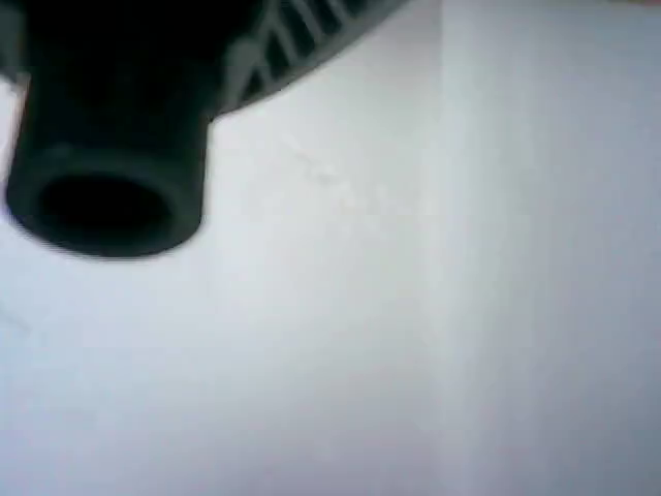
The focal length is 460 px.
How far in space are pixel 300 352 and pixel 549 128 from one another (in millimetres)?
163

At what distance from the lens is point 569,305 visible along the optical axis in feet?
0.764

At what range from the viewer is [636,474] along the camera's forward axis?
9.77 inches

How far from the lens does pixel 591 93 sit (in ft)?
0.706

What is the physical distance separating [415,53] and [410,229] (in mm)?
81

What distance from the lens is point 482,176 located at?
0.223m

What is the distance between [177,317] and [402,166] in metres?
0.135

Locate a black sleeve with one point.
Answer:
(104, 155)

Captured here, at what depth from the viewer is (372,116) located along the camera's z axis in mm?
218

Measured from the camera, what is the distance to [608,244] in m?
0.227

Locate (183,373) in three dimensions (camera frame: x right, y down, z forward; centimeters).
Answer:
(-8.2, 6.4, 24.0)

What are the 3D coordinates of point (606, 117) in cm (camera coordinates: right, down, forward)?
(12.3, -6.1, 21.7)

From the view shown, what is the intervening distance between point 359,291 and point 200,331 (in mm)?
83

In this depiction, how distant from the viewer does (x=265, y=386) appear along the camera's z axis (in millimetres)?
241

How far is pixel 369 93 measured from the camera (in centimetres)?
21.7
